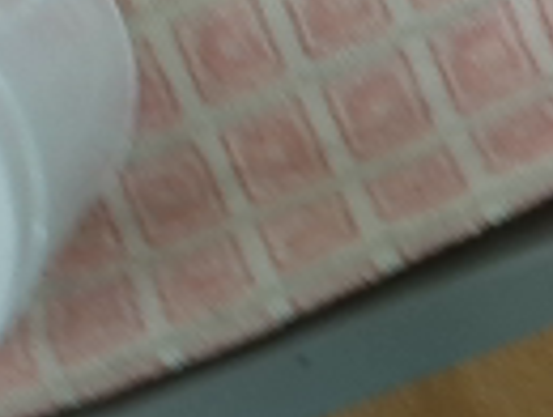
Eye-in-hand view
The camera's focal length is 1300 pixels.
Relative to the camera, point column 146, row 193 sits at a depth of 25.9 centimeters.
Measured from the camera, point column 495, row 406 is 38.0 centimeters away.
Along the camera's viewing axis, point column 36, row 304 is 25.5 centimeters out.
